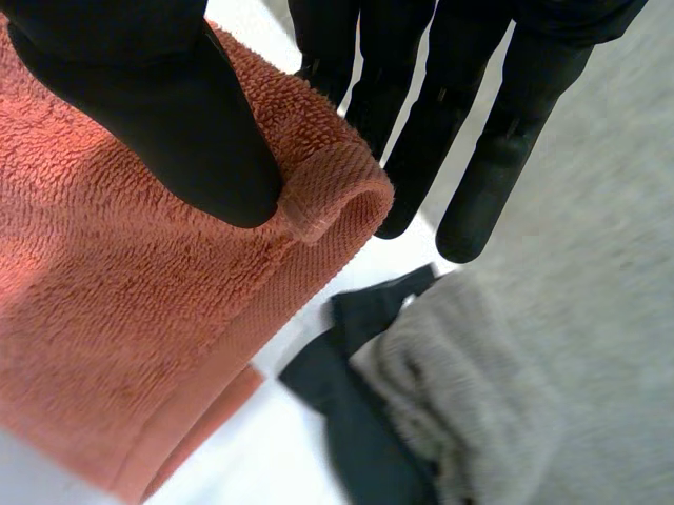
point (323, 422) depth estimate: 13.9 inches
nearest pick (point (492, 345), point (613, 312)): point (492, 345)
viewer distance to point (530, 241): 25.6 inches
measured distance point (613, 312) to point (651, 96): 12.3 inches
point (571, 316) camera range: 26.0 inches
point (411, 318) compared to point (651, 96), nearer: point (411, 318)
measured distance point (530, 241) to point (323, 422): 18.2 inches
